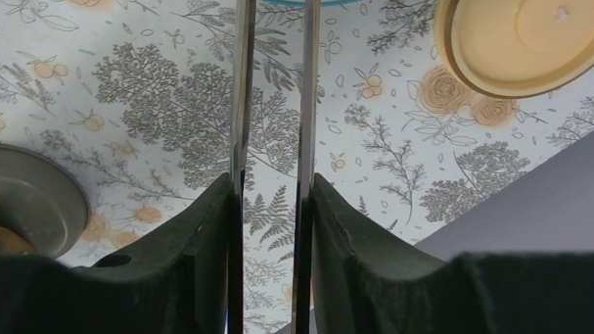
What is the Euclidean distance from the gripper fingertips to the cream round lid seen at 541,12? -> Roughly 206 mm.
